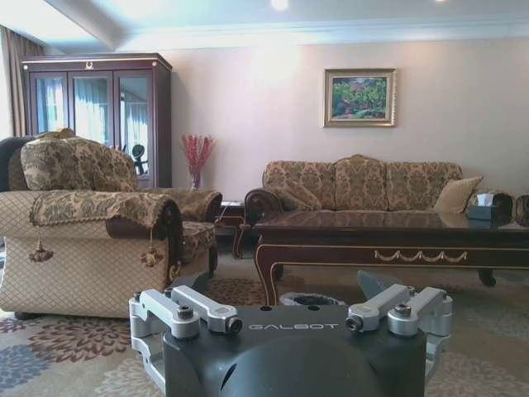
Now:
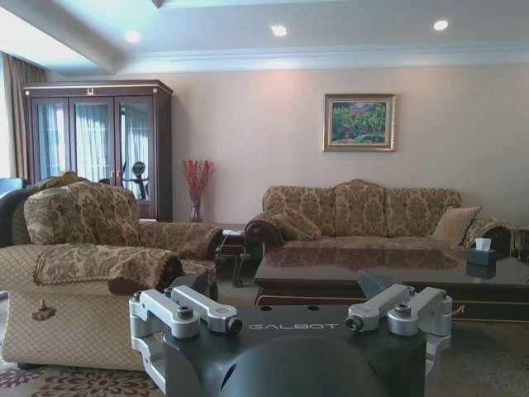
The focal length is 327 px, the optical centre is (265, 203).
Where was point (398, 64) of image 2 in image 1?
[399, 39]
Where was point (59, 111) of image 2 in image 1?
[58, 85]
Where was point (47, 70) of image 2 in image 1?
[46, 47]
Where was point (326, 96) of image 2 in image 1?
[326, 71]
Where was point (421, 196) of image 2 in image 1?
[421, 169]
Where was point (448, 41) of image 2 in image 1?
[449, 15]
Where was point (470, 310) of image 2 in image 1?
[473, 256]
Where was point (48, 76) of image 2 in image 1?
[47, 52]
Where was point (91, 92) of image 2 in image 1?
[90, 66]
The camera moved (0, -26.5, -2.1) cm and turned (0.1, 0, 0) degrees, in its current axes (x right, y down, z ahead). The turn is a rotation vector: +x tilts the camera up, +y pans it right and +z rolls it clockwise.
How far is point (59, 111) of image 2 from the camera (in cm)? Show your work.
Same point in image 1: (58, 85)
Lens distortion: small
With the camera's turn undone = (58, 85) rotated by (-0.1, 0, 0) degrees = (58, 86)
Shift in y = 86 − 111 = -25 px
Pixels from centre = 86 − 203 = -117 px
Depth = (focal length × move down − pixels from centre × move ahead) ÷ shift = (327 × (-26.5) − (-117) × (-2.1)) ÷ (-25) = (-8665.5 − 245.7) ÷ (-25) = -8911.2 ÷ (-25) = 356.4 cm
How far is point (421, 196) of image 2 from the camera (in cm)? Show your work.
Same point in image 1: (421, 169)
Lens distortion: small
With the camera's turn undone = (421, 169) rotated by (-0.1, 0, 0) degrees = (421, 170)
Shift in y = 170 − 196 = -26 px
Pixels from centre = 170 − 203 = -33 px
Depth = (focal length × move down − pixels from centre × move ahead) ÷ shift = (327 × (-26.5) − (-33) × (-2.1)) ÷ (-26) = (-8665.5 − 69.3) ÷ (-26) = -8734.8 ÷ (-26) = 336.0 cm
